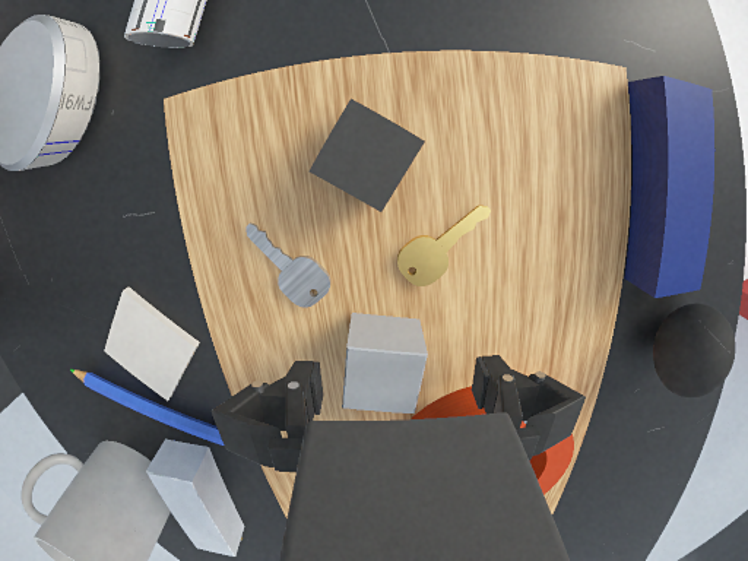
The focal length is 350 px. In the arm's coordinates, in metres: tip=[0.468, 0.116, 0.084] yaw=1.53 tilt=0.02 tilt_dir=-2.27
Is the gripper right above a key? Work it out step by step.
Key: pixel (436, 250)
Spot straight below the gripper: (396, 353)
Gap right in the image ≈ 0.017 m
Gap up in the image ≈ 0.055 m
Image right, in the arm's axes = (cos(yaw), sin(yaw)) = (cos(1.53), sin(1.53)) = (0.041, 0.999)
Image up, in the arm's axes = (-sin(yaw), cos(yaw)) = (-0.999, 0.041)
Move = gap right × image right + gap up × image up = 0.017 × (0.041, 0.999) + 0.055 × (-0.999, 0.041) = (-0.054, 0.019) m
Target = tip + move = (0.468, 0.116) + (-0.054, 0.019) = (0.414, 0.135) m
Distance to move = √((-0.054)² + 0.019²) = 0.057 m
Lined up (within 0.02 m)? 0.057 ≥ 0.02, so no
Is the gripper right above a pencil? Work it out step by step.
Pencil: pixel (149, 408)
Spot straight below the gripper: (396, 353)
Gap right in the image ≈ -0.156 m
Gap up in the image ≈ -0.043 m
Image right, in the arm's axes = (cos(yaw), sin(yaw)) = (cos(1.53), sin(1.53)) = (0.041, 0.999)
Image up, in the arm's axes = (-sin(yaw), cos(yaw)) = (-0.999, 0.041)
Move = gap right × image right + gap up × image up = -0.156 × (0.041, 0.999) + (-0.043) × (-0.999, 0.041) = (0.037, -0.158) m
Target = tip + move = (0.468, 0.116) + (0.037, -0.158) = (0.505, -0.042) m
Distance to move = √(0.037² + (-0.158)²) = 0.162 m
Lined up (within 0.02 m)? 0.162 ≥ 0.02, so no
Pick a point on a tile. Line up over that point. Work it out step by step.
Tile: pixel (149, 344)
Spot straight below the gripper: (396, 353)
Gap right in the image ≈ -0.139 m
Gap up in the image ≈ 0.004 m
Image right, in the arm's axes = (cos(yaw), sin(yaw)) = (cos(1.53), sin(1.53)) = (0.041, 0.999)
Image up, in the arm's axes = (-sin(yaw), cos(yaw)) = (-0.999, 0.041)
Move = gap right × image right + gap up × image up = -0.139 × (0.041, 0.999) + 0.004 × (-0.999, 0.041) = (-0.010, -0.139) m
Target = tip + move = (0.468, 0.116) + (-0.010, -0.139) = (0.458, -0.023) m
Distance to move = √((-0.010)² + (-0.139)²) = 0.139 m
Lined up to begin with (within 0.02 m)? 0.139 ≥ 0.02, so no
